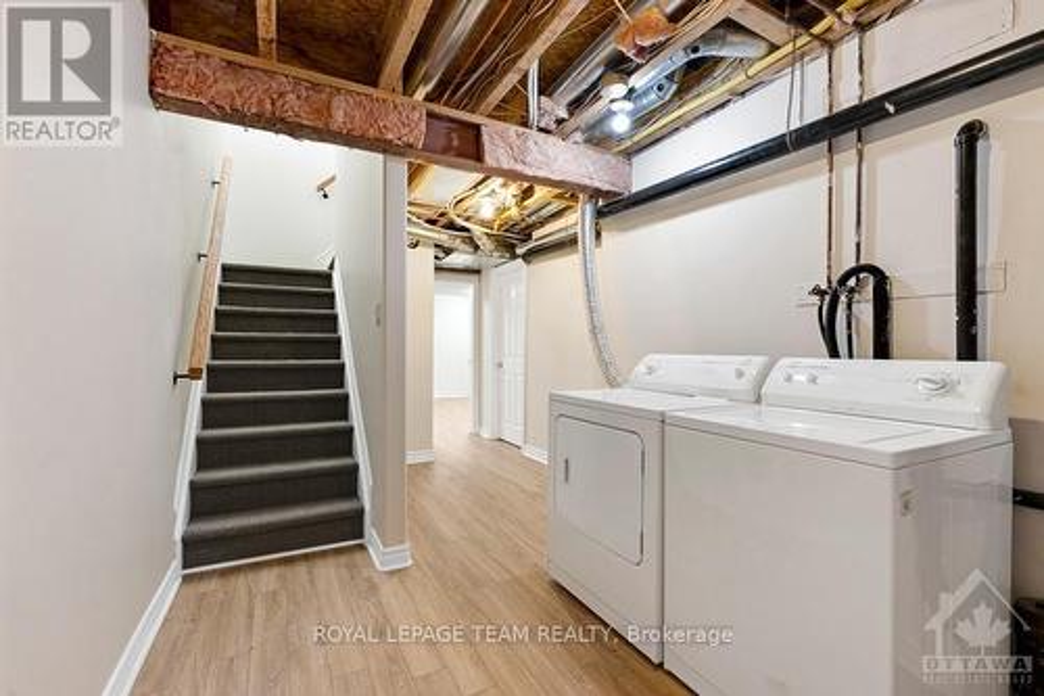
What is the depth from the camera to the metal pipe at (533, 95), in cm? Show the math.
Edges: (532, 64), (534, 129)
True size across the view ≈ 36.4 cm
Size in the image = sqrt((534 - 532)^2 + (129 - 64)^2) = 65 px
Focal length ≈ 460 px
Distance = focal length * true size / size in the image = 460 * 36.4 / 65 = 257.6 cm
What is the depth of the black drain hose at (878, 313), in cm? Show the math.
Edges: (873, 263), (873, 358)
True size across the view ≈ 37.7 cm
Size in the image = 358 - 263 = 95 px
Distance = focal length * true size / size in the image = 460 * 37.7 / 95 = 182.5 cm
